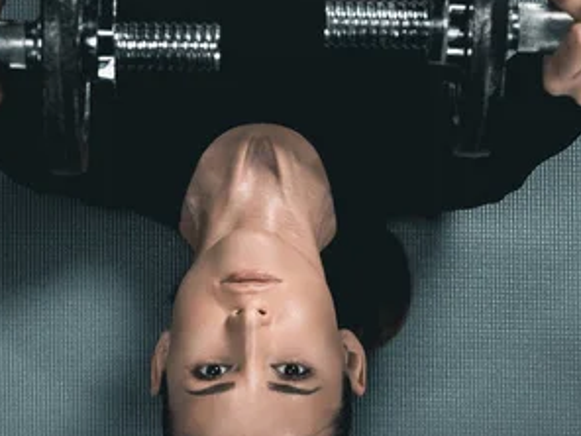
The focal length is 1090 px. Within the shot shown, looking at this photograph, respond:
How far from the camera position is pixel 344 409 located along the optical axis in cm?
125

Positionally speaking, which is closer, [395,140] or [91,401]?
[395,140]

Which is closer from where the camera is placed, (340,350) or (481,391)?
(340,350)

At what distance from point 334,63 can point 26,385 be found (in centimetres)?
67

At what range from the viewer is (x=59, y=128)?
1003mm

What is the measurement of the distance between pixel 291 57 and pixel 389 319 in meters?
0.44

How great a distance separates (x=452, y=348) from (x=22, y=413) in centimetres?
62

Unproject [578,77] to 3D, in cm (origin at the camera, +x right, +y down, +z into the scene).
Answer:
(29, -14, 110)

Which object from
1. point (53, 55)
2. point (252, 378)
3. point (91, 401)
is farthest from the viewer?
point (91, 401)

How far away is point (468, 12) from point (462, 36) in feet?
0.08

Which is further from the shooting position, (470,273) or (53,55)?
(470,273)

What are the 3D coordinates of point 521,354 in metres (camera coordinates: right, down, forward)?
(0.33, 0.19, 1.57)

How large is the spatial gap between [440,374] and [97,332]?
490 mm

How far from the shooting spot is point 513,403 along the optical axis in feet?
5.14

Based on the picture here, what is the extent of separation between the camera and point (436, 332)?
1563 mm

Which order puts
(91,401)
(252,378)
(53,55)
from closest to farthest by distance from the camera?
(53,55), (252,378), (91,401)

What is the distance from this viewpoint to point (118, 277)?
5.08ft

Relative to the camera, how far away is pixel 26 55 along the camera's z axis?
1.07 m

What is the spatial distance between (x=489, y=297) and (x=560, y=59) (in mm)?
539

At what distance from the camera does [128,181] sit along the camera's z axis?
1.32 metres

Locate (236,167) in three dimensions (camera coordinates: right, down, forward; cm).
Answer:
(-6, -6, 124)

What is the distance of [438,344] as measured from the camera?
61.5 inches

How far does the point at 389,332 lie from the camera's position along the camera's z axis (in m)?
1.52
